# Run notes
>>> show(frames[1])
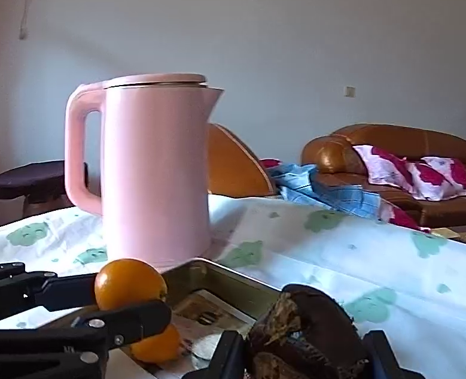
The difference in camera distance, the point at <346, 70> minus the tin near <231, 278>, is 2490 mm.
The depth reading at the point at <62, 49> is 2169 mm.
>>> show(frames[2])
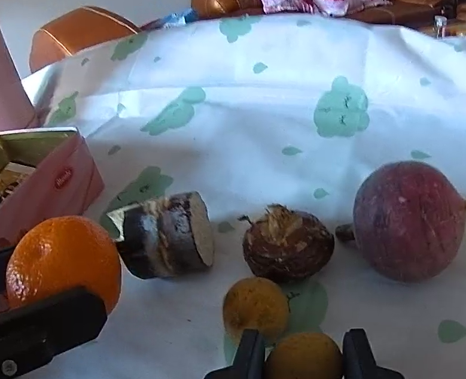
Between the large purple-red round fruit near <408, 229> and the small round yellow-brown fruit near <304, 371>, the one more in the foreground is the small round yellow-brown fruit.
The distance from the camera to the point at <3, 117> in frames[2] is 360 mm.
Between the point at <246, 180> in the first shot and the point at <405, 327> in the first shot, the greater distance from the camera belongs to the point at <246, 180> in the first shot.
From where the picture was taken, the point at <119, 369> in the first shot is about 256 mm away.
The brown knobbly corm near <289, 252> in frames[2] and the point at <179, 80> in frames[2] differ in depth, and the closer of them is the brown knobbly corm near <289, 252> in frames[2].
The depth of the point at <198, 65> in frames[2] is 342 mm.
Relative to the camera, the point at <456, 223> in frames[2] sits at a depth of 124 mm.
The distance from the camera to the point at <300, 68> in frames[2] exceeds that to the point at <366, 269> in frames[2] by 144 mm.
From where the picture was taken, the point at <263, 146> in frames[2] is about 253 mm away.
